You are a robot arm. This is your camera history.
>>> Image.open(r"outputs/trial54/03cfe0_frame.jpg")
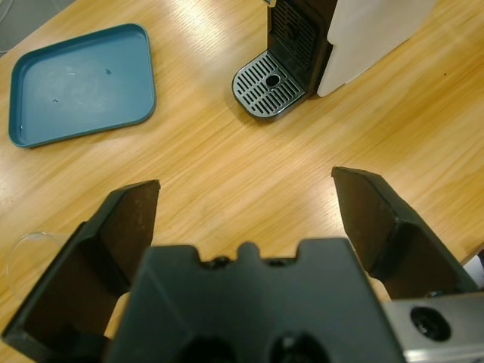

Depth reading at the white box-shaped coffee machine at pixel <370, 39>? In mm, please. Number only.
244
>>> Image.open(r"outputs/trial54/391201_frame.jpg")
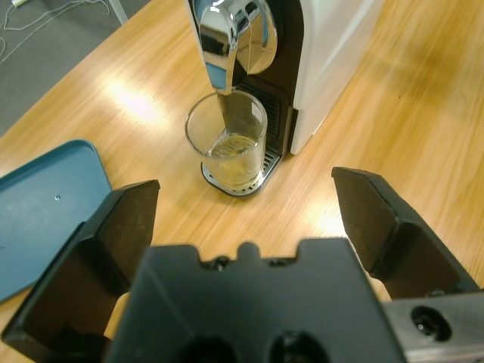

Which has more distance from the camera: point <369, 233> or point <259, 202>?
point <259, 202>
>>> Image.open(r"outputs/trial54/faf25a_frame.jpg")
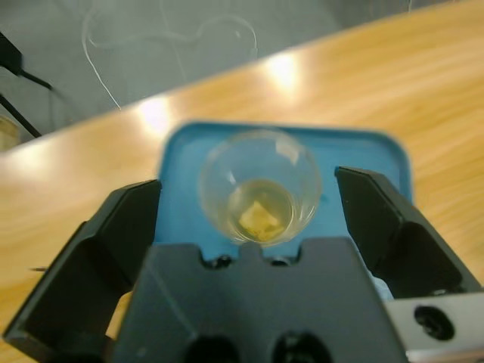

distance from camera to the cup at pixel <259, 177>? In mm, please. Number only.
226
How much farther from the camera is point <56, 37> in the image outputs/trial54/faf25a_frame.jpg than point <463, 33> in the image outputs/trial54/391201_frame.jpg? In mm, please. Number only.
1076
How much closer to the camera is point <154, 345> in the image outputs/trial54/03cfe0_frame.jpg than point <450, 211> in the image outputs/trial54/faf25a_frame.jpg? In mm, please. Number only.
163
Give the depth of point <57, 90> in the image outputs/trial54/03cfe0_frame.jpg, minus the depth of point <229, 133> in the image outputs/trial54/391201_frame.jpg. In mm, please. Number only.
81
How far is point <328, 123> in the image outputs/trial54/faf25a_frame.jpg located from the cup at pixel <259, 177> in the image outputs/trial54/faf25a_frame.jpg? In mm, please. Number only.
95
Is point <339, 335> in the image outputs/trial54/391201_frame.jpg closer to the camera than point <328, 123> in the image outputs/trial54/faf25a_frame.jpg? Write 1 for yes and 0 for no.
1
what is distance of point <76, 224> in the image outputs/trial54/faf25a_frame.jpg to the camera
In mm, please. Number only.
230
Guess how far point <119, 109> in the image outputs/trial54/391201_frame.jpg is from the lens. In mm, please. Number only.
349
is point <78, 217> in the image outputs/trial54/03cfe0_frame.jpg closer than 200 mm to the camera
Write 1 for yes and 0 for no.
0
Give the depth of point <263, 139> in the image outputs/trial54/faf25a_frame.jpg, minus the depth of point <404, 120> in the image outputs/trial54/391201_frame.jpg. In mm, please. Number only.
-73
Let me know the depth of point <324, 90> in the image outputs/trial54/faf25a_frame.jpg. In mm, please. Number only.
249
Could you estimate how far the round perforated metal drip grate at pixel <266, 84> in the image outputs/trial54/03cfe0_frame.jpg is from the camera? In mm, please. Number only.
300
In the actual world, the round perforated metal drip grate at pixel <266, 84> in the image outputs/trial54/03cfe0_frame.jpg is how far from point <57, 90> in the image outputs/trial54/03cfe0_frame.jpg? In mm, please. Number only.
330
